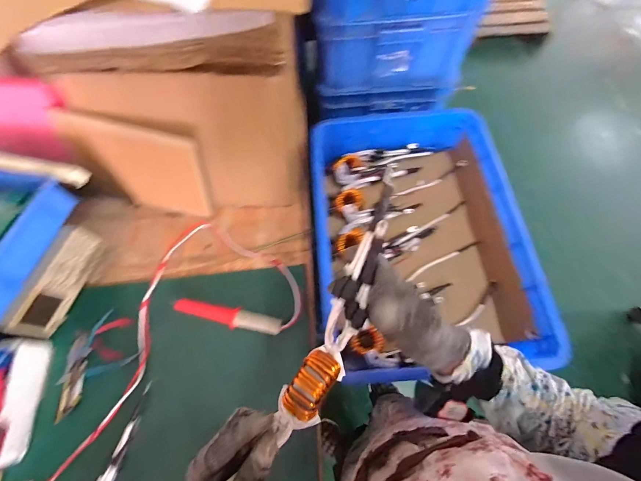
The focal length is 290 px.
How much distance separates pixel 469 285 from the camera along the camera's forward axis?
679 mm

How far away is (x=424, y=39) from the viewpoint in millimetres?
728

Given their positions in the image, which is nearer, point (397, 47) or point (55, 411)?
point (55, 411)

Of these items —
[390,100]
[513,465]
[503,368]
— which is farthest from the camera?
[390,100]

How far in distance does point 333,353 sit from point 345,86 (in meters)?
0.720

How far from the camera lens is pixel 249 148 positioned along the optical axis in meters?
0.680

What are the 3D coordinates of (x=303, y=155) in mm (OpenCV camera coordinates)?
(-50, -249, 853)

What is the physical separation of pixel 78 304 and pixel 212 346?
302 millimetres

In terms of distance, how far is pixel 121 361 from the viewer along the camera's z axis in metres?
0.637

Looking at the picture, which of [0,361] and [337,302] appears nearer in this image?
[337,302]

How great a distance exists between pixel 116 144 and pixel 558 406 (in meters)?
0.836

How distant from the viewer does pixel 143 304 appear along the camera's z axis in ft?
2.079

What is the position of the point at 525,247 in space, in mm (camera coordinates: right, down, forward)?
(405, 13, 576)

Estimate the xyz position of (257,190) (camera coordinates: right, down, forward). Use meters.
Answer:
(-0.162, -0.127, 0.749)

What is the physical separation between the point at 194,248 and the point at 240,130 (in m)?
0.308

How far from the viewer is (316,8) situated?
25.80 inches

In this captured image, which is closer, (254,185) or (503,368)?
(503,368)

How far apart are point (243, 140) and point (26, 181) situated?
51.0 centimetres

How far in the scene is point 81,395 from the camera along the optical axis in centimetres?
59.1

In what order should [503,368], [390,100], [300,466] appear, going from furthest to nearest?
[390,100]
[300,466]
[503,368]

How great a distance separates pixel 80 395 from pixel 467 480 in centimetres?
71.2

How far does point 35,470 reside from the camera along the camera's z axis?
0.554 meters

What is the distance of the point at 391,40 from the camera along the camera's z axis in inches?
28.52
